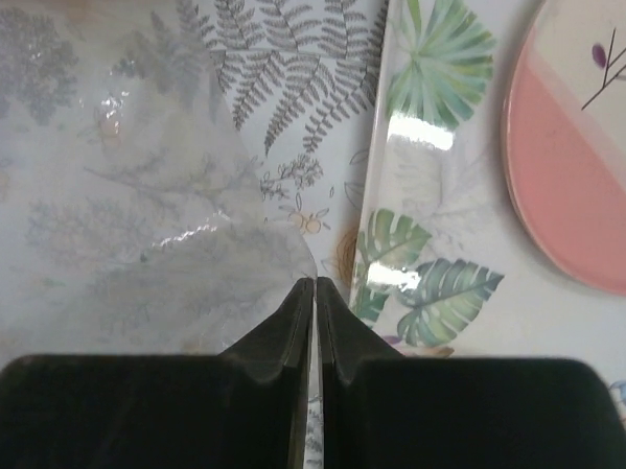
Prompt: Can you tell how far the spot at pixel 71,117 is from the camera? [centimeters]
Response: Close to 20.2 cm.

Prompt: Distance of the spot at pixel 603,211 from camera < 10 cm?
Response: No

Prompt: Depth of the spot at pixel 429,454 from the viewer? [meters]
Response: Somewhere near 0.030 m.

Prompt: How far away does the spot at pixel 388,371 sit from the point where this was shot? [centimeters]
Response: The depth is 3.3 cm.

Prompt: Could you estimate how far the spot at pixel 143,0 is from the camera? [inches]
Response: It's about 7.6 in away.

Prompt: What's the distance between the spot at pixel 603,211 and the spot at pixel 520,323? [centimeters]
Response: approx 8.1 cm

